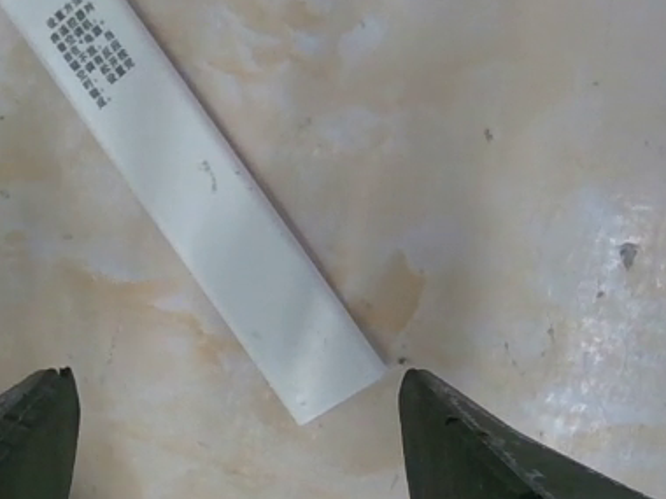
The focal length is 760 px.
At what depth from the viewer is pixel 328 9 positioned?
190mm

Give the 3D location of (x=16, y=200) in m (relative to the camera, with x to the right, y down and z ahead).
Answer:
(-0.090, -0.014, 0.208)

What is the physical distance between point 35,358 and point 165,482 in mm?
53

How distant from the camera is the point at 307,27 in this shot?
192 mm

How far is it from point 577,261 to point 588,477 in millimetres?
104

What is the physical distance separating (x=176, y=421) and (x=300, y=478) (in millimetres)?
39

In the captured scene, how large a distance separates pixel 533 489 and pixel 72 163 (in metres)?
0.159

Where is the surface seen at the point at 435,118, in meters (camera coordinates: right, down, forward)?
(0.024, -0.032, 0.191)

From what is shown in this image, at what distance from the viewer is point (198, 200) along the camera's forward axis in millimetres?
201

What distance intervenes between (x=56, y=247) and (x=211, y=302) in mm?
47

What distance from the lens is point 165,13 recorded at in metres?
0.195

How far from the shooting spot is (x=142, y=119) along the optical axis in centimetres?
19.9

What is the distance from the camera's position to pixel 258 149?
0.198 metres

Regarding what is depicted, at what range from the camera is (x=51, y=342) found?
0.700 feet

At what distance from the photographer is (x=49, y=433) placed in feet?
0.409

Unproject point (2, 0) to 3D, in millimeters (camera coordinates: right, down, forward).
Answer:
(-89, -67, 198)

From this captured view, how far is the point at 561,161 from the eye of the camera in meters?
0.189

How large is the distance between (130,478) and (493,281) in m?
0.118
